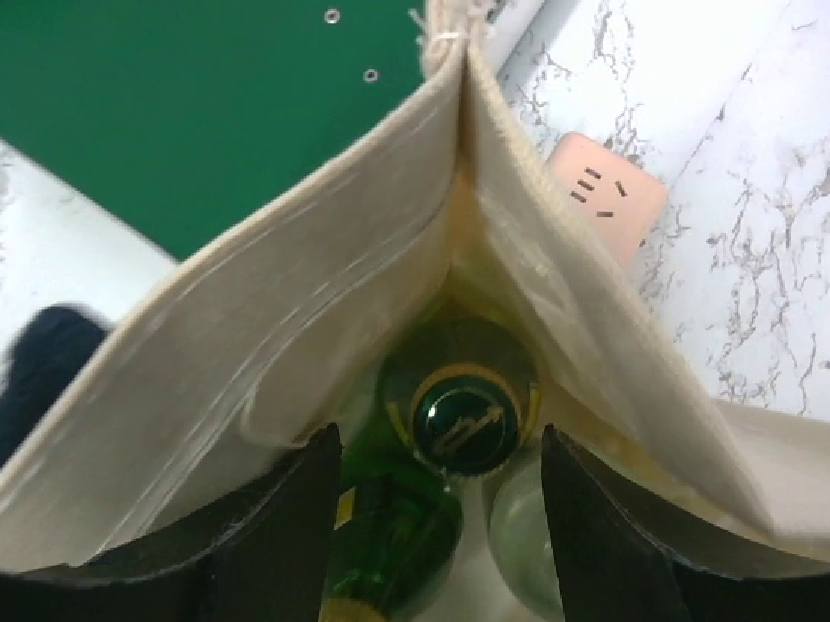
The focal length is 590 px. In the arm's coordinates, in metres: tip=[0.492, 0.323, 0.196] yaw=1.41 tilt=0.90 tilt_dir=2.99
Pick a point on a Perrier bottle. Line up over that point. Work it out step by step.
Perrier bottle: at (457, 399)
Where the gripper would land: (438, 444)
Offset right in the image ≈ 0.005 m
Offset up in the image ≈ 0.011 m
Image right, in the arm's axes = (cos(yaw), sin(yaw)) = (cos(1.41), sin(1.41)) = (0.160, 0.987)
Image up, in the arm's axes = (-sin(yaw), cos(yaw)) = (-0.987, 0.160)
Move = offset right * image right + offset up * image up = 0.005 * (0.160, 0.987) + 0.011 * (-0.987, 0.160) = (-0.010, 0.007) m
Goal = tip + move = (0.492, 0.323) + (-0.010, 0.007) = (0.482, 0.330) m
Length of the move = sqrt((-0.010)^2 + 0.007^2) = 0.012 m
Lined up to begin with (within 0.02 m)? 0.012 < 0.02, so yes
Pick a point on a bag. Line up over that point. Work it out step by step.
Bag: at (223, 372)
Where the gripper would land: (438, 444)
Offset right in the image ≈ -0.030 m
Offset up in the image ≈ 0.017 m
Image right, in the arm's axes = (cos(yaw), sin(yaw)) = (cos(1.41), sin(1.41)) = (0.160, 0.987)
Image up, in the arm's axes = (-sin(yaw), cos(yaw)) = (-0.987, 0.160)
Move = offset right * image right + offset up * image up = -0.030 * (0.160, 0.987) + 0.017 * (-0.987, 0.160) = (-0.022, -0.027) m
Goal = tip + move = (0.492, 0.323) + (-0.022, -0.027) = (0.470, 0.296) m
Length of the move = sqrt((-0.022)^2 + (-0.027)^2) = 0.035 m
Lined up to begin with (within 0.02 m)? 0.035 >= 0.02, so no
